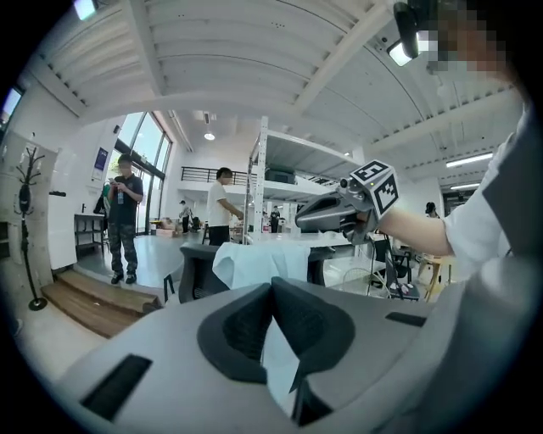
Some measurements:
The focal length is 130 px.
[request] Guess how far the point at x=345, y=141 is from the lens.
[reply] 6.4 ft.
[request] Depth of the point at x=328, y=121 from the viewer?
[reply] 6.0 ft.
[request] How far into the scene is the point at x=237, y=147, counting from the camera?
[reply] 22.5 ft.
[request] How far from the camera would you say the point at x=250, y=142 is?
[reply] 23.0 ft.
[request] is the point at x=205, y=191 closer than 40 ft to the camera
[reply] Yes.
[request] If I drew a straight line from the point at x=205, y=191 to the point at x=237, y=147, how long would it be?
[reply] 10.2 ft.
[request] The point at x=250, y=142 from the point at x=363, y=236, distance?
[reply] 26.8 ft.
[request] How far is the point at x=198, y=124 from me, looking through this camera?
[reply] 16.2 ft.
